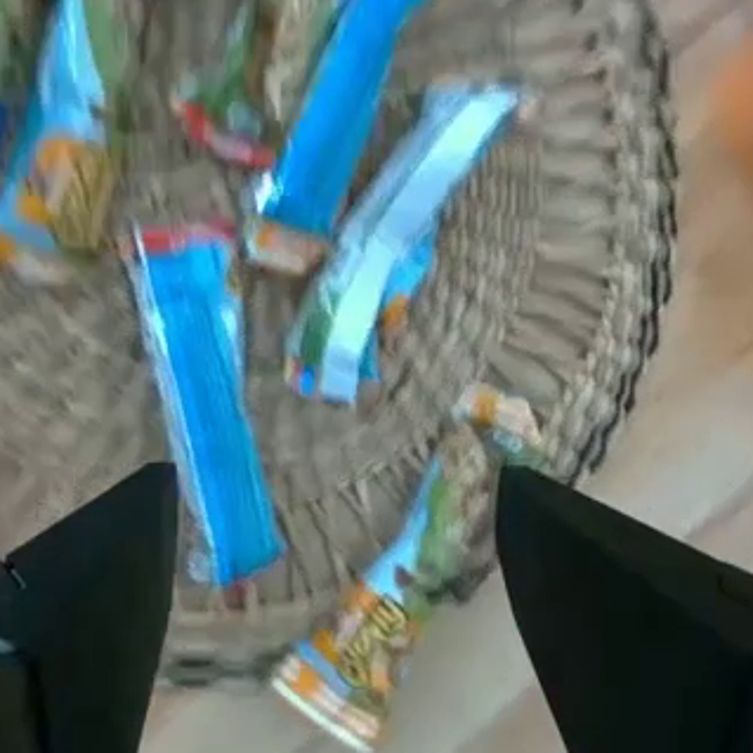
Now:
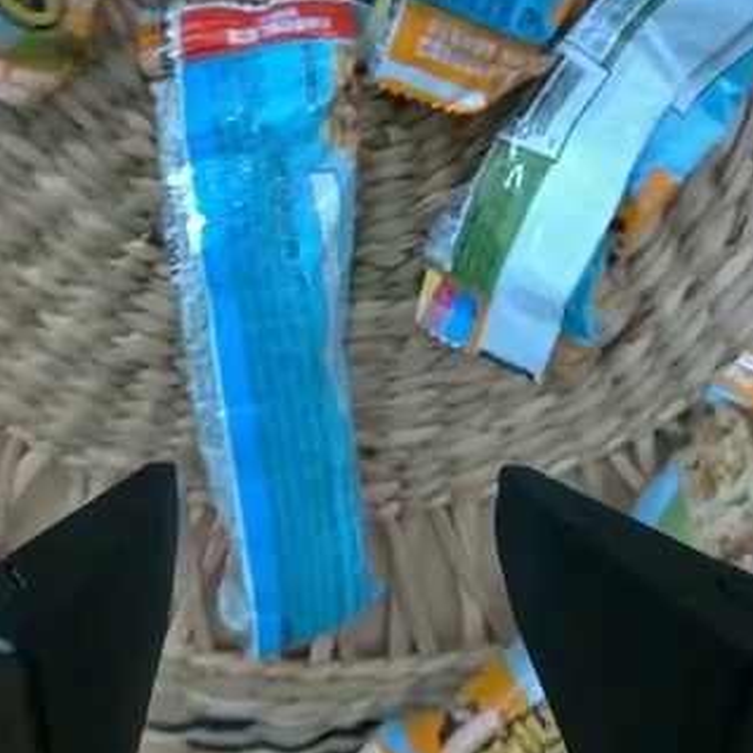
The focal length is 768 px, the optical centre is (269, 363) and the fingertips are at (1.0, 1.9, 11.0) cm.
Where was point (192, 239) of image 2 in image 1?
[162, 347]
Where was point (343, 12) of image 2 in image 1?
[229, 228]
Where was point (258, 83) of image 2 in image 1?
[189, 264]
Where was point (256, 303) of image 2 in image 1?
[200, 379]
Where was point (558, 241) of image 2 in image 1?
[350, 331]
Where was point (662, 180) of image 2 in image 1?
[401, 297]
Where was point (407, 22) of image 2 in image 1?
[263, 230]
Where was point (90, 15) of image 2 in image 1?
[97, 236]
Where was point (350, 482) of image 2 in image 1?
[261, 481]
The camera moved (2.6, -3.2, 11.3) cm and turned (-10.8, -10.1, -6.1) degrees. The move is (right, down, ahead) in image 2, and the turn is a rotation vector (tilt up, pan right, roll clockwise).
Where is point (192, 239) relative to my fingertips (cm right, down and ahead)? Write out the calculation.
Same point in image 1: (162, 347)
Lens distortion: small
Without the rotation = (162, 347) rotated by (10.8, 10.1, 6.1) degrees = (308, 196)
Disparity in x = 308 - 192 = 116 px
Pixels from centre = 308 - 269 = 39 px
Depth = (focal length * move right - pixels from centre * move ahead) / disparity = (768 * 2.6 - 39 * 11.3) / 116 = (1996.8 - 440.7) / 116 = 1556.1 / 116 = 13.4 cm
Right of the camera = (x - centre x) * depth / focal length = (192 - 269) * 13.4 / 768 = -1.3 cm
Down from the camera = (y - centre y) * depth / focal length = (239 - 363) * 13.4 / 768 = -2.2 cm
Offset = (right, down, depth) - fingertips = (-1.3, -2.2, 13.4) - (1.0, 1.9, 11.0) = (-2.3, -4.1, 2.4) cm
Between the fingers? no
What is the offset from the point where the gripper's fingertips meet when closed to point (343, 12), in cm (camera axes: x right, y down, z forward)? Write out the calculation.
Same point in image 1: (229, 228)
Lens distortion: small
Without the rotation = (229, 228) rotated by (10.8, 10.1, 6.1) degrees = (390, 73)
Disparity in y = 73 - 12 = 61 px
Pixels from centre = 73 - 363 = -290 px
Depth = (focal length * move down - pixels from centre * move ahead) / disparity = (768 * (-3.2) - (-290) * 11.3) / 61 = (-2457.6 - (-3277)) / 61 = 819.4 / 61 = 13.4 cm
Right of the camera = (x - centre x) * depth / focal length = (343 - 269) * 13.4 / 768 = 1.3 cm
Down from the camera = (y - centre y) * depth / focal length = (12 - 363) * 13.4 / 768 = -6.1 cm
Offset = (right, down, depth) - fingertips = (1.3, -6.1, 13.4) - (1.0, 1.9, 11.0) = (0.3, -8.0, 2.4) cm
Between the fingers? no
